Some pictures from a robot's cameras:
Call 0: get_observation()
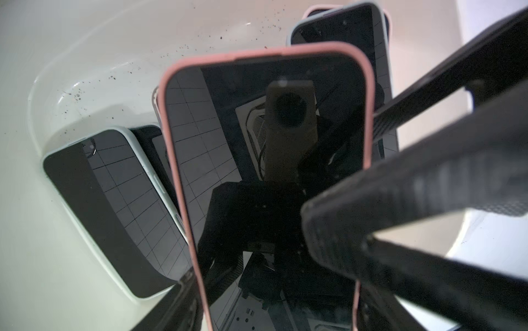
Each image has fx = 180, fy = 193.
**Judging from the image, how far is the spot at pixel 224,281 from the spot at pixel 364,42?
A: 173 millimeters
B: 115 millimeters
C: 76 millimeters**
A

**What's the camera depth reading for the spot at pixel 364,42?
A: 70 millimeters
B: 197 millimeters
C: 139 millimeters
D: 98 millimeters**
C

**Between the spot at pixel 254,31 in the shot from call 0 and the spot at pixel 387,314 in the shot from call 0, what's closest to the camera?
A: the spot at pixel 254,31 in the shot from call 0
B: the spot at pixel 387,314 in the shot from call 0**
B

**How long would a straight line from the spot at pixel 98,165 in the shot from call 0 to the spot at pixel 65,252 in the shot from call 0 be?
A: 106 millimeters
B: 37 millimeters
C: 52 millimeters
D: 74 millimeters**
D

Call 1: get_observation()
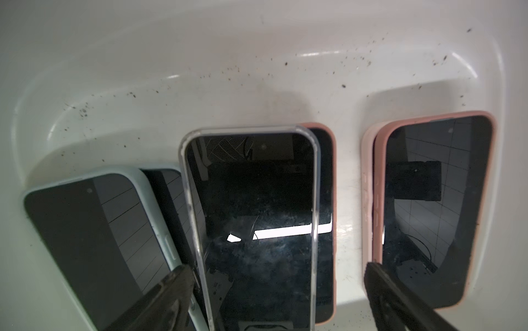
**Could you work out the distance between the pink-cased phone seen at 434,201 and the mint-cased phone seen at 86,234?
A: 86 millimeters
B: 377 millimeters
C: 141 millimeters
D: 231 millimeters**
D

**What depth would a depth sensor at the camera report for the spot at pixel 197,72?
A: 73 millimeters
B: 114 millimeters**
B

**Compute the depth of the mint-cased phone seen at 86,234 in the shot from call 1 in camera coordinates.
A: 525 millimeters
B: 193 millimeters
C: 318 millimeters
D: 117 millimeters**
D

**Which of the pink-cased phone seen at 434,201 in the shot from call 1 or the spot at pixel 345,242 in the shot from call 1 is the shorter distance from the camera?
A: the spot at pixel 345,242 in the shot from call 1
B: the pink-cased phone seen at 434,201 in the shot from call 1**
B

